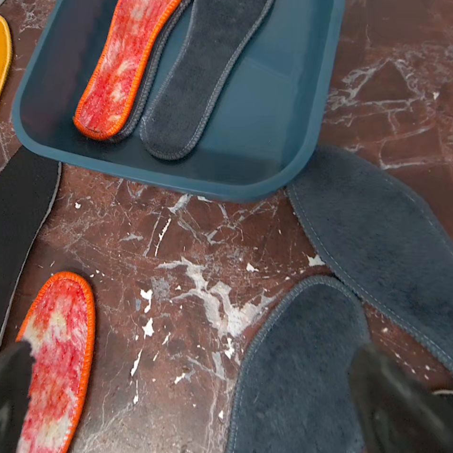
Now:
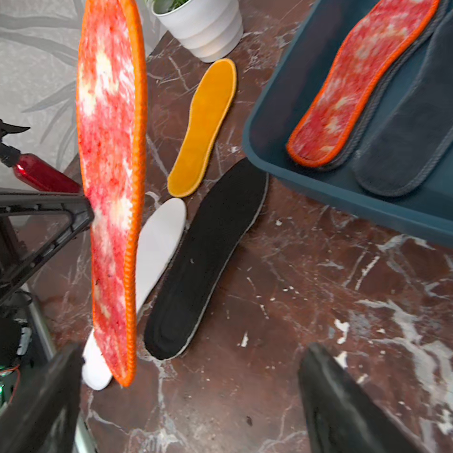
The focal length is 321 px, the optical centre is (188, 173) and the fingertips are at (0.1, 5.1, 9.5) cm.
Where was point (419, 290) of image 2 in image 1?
[203, 241]
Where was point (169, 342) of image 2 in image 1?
out of view
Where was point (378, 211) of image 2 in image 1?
[157, 183]
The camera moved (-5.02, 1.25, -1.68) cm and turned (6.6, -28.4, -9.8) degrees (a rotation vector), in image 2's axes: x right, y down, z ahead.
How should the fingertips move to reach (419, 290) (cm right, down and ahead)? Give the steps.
Match in image 1: (203, 241)
Lens distortion: small
With the camera's turn undone = (203, 241) rotated by (-6.6, 28.4, 9.8) degrees = (366, 313)
Parallax in x = 366 - 419 = -53 px
Pixels from centre = 366 - 188 = 178 px
Depth = (focal length · move right - pixels from centre · move ahead) / parallax = (321 · (-5.02) - 178 · (-1.68)) / (-53) = (-1611.42 - (-299.04)) / (-53) = -1312.38 / (-53) = 24.8 cm
Right of the camera ≈ 17.9 cm
Down from the camera ≈ 8.4 cm
Offset = (right, down, depth) - fingertips = (17.9, 8.4, 24.8) - (0.1, 5.1, 9.5) = (17.8, 3.3, 15.3) cm
Between the fingers? no
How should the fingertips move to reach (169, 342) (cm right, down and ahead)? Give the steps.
Match in image 1: out of view, so can't triangulate
Estimated depth ≈ 33.1 cm
Right of the camera ≈ -2.0 cm
Down from the camera ≈ 16.3 cm
Offset = (right, down, depth) - fingertips = (-2.0, 16.3, 33.1) - (0.1, 5.1, 9.5) = (-2.1, 11.2, 23.6) cm
Between the fingers? no
